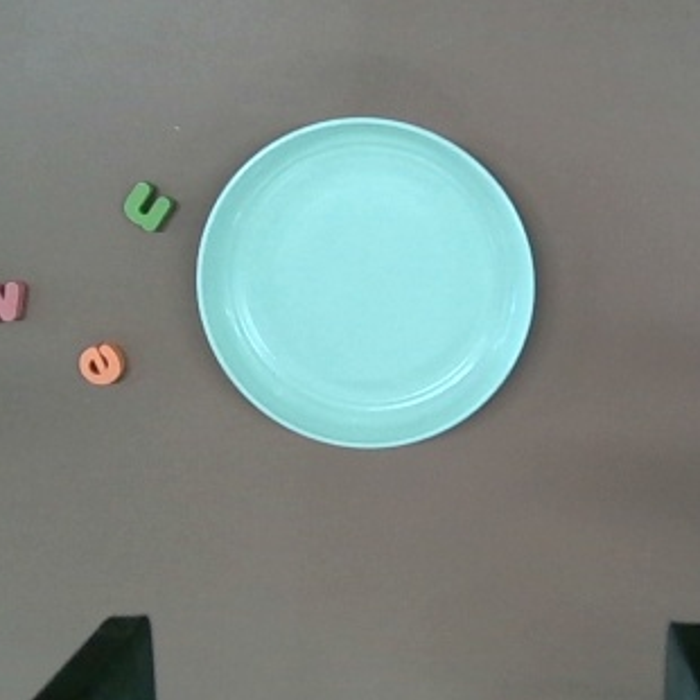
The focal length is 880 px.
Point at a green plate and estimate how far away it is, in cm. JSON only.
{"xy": [366, 283], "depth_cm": 53.5}
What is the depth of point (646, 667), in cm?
60.3
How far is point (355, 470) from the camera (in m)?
0.569
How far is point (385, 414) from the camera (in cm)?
54.9
